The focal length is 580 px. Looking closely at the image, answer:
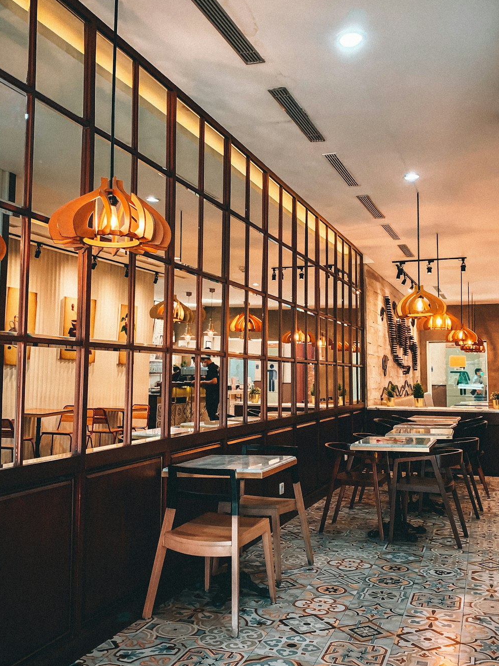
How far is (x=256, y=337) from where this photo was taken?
5195mm

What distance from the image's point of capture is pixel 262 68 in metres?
3.83

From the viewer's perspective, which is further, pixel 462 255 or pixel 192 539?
pixel 462 255

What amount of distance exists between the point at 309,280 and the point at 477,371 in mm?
11162

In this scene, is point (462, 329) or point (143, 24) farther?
point (462, 329)

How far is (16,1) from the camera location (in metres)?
3.05

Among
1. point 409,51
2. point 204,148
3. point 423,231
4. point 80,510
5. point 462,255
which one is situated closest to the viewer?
point 80,510

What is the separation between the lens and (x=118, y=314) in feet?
11.0

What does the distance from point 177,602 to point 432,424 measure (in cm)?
459

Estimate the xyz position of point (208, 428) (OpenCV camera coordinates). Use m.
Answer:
(-0.30, 0.70, 4.29)

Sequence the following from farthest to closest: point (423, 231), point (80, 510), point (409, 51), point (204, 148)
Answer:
point (423, 231) → point (204, 148) → point (409, 51) → point (80, 510)

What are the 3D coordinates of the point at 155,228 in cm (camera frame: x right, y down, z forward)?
(-43, -48, 266)

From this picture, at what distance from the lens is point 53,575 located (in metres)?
2.75

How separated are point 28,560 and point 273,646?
1326mm

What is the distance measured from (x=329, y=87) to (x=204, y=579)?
3.49 m

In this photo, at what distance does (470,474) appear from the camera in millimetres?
6102

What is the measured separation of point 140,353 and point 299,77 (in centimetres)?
217

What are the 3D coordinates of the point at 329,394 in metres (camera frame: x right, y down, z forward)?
(1.04, 0.79, 7.49)

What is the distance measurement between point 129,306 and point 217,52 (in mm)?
1696

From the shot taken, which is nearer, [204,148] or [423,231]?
[204,148]

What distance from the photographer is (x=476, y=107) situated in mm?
4334

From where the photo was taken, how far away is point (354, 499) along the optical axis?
243 inches

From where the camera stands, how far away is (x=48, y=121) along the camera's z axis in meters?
2.83
